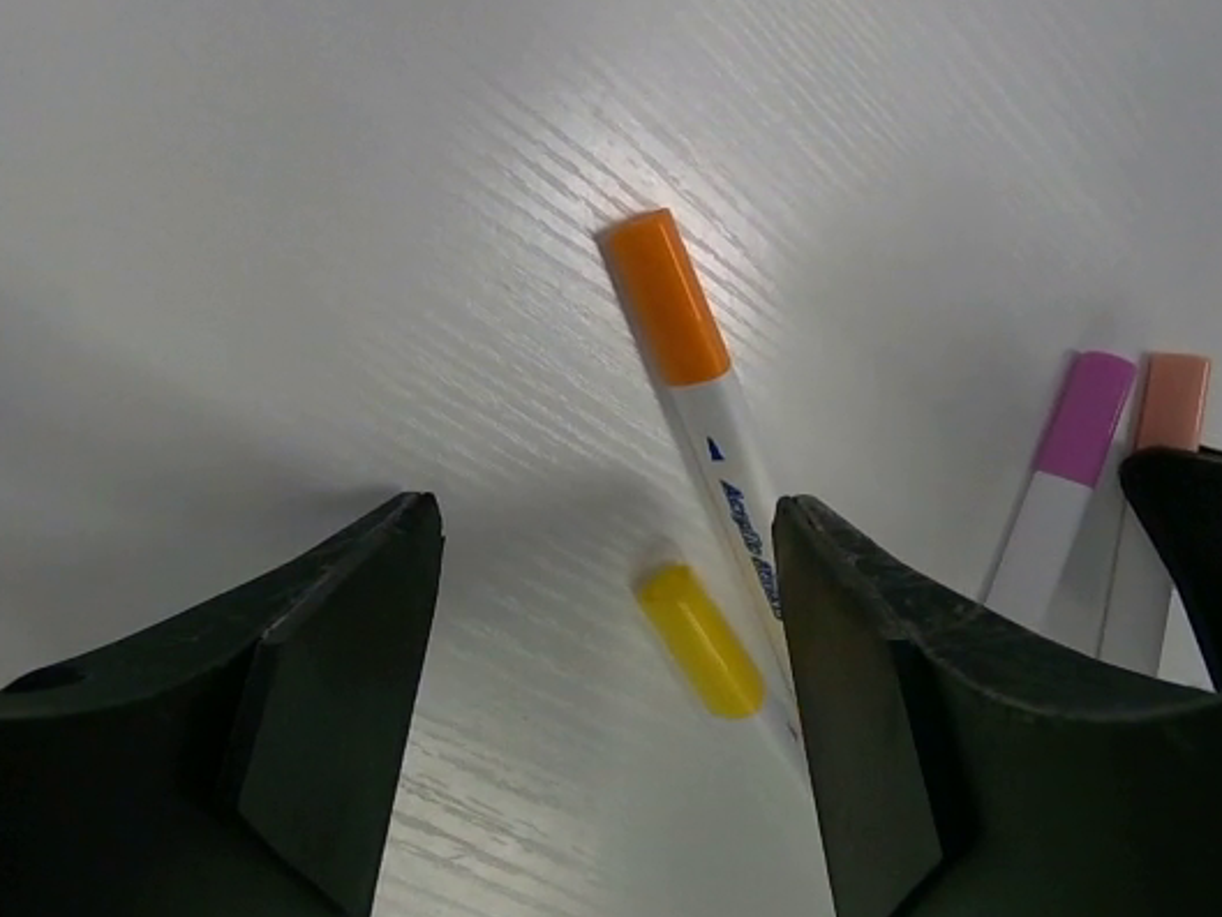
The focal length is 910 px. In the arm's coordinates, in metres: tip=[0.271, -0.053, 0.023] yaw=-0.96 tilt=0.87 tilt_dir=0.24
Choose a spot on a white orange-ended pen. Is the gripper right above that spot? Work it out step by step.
White orange-ended pen: at (657, 278)
Where the gripper would land: (572, 495)
Offset right in the picture ≈ 0.013 m
Offset up in the picture ≈ 0.038 m
Picture right, in the arm's axes = (cos(yaw), sin(yaw)) = (cos(-0.96), sin(-0.96)) = (0.574, -0.819)
Picture up, in the arm's axes = (-sin(yaw), cos(yaw)) = (0.819, 0.574)
Move = offset right · picture right + offset up · picture up = 0.013 · (0.574, -0.819) + 0.038 · (0.819, 0.574) = (0.039, 0.011) m
New position = tip + move = (0.271, -0.053) + (0.039, 0.011) = (0.310, -0.042) m
Length of the move = √(0.039² + 0.011²) = 0.041 m
Lined up (within 0.02 m)? 0.041 ≥ 0.02, so no
